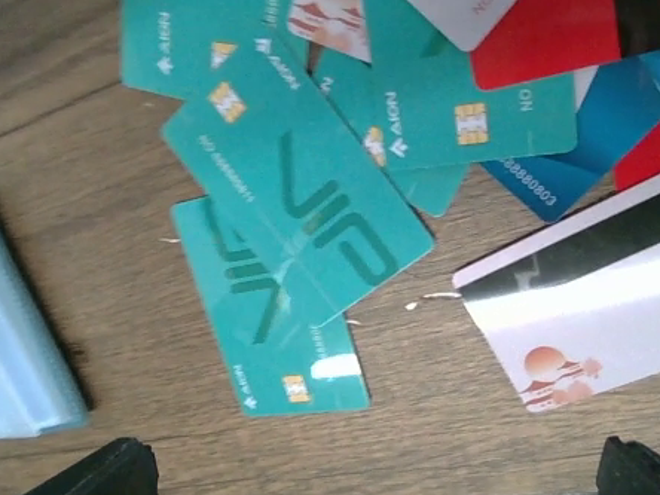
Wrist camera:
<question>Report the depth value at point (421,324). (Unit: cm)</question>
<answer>18.9</answer>
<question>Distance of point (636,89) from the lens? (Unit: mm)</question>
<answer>144</answer>
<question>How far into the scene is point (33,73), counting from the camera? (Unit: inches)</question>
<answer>8.5</answer>
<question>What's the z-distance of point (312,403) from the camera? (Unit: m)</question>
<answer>0.213</answer>
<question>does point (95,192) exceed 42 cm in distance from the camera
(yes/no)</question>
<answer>no</answer>
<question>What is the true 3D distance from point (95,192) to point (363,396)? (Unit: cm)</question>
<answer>12.4</answer>
